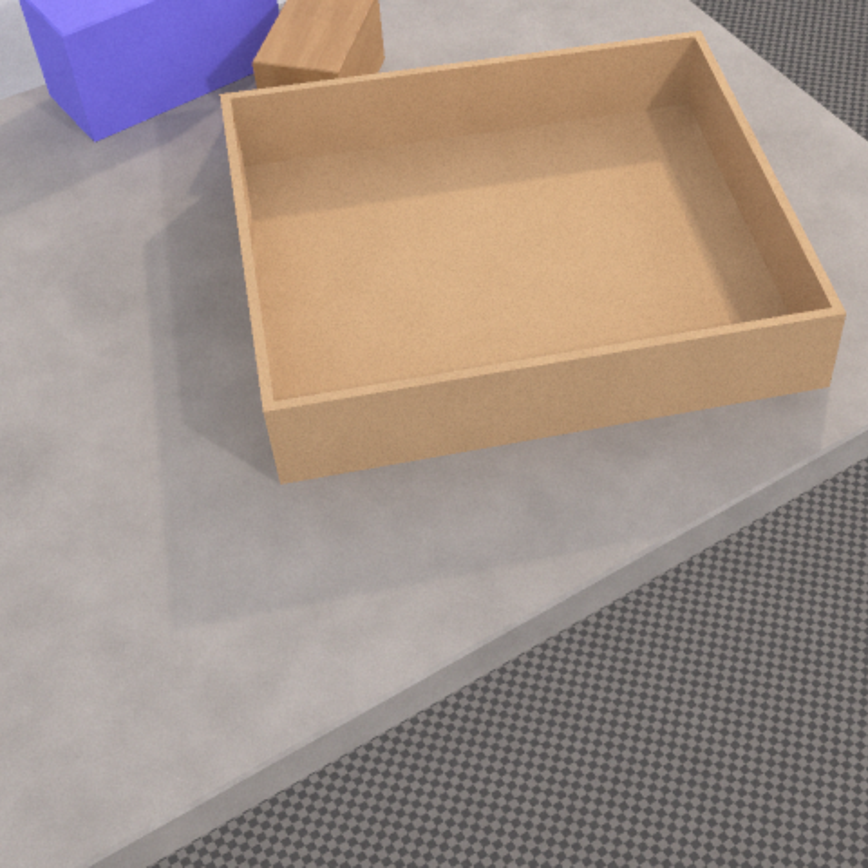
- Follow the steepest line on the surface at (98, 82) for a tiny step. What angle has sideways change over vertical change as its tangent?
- Around 0 deg
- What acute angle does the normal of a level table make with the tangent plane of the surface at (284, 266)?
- Around 90 deg
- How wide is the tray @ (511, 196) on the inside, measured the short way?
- Around 0.241 m
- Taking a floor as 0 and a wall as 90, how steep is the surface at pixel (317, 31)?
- Around 0 deg
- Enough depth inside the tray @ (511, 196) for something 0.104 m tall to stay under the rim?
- No
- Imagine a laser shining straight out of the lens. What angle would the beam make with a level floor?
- Around 50 deg
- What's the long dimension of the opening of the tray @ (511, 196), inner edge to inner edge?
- Around 0.283 m
